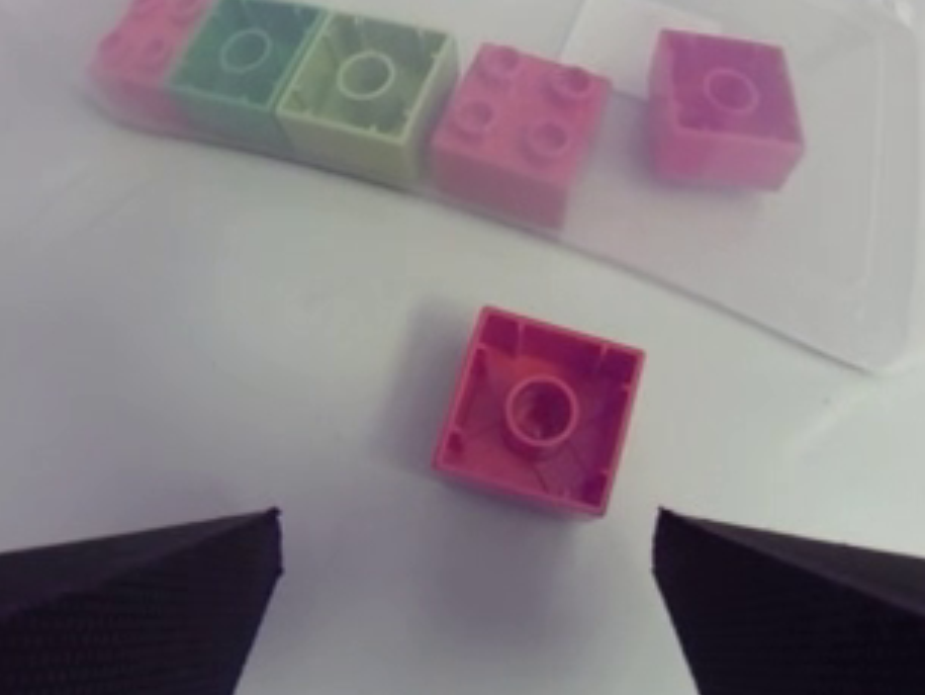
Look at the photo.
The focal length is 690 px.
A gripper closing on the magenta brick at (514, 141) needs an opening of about 3.2cm.
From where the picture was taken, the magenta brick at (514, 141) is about 14.4cm away.
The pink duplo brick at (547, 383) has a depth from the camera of 13.0cm.
